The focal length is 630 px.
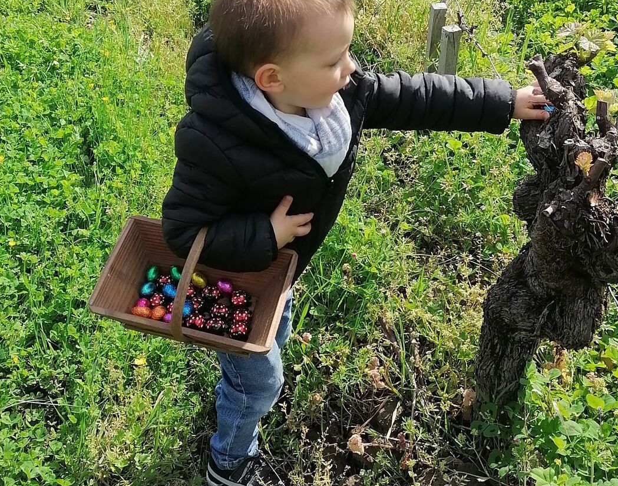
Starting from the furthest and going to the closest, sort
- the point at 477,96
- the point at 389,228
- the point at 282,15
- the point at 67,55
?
1. the point at 67,55
2. the point at 389,228
3. the point at 477,96
4. the point at 282,15

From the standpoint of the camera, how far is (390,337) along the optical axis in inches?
120

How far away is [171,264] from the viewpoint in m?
2.44

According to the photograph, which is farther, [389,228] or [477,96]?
[389,228]

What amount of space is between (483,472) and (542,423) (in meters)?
0.34

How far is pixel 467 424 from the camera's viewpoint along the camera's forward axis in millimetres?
2756

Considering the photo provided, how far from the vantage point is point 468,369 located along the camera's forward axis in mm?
2824

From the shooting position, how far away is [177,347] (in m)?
3.00

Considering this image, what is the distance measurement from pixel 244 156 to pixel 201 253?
0.33 metres

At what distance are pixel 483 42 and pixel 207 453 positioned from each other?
3171mm

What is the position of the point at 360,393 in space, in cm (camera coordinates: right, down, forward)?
(23, 69, 290)

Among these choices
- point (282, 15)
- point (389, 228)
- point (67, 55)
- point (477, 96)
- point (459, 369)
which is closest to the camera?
point (282, 15)

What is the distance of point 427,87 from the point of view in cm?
222

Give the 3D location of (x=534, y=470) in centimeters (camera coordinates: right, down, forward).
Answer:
(81, 82, 229)

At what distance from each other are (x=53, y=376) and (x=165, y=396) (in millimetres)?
541

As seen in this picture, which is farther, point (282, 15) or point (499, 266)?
point (499, 266)

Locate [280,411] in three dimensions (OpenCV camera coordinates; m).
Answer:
(-0.13, 0.77, 2.89)

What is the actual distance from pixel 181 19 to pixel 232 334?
3591 millimetres

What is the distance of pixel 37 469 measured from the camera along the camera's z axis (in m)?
2.54

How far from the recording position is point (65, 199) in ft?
11.4

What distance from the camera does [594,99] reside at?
2.24 metres

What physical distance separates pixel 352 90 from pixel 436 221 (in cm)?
155

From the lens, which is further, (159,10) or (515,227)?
(159,10)
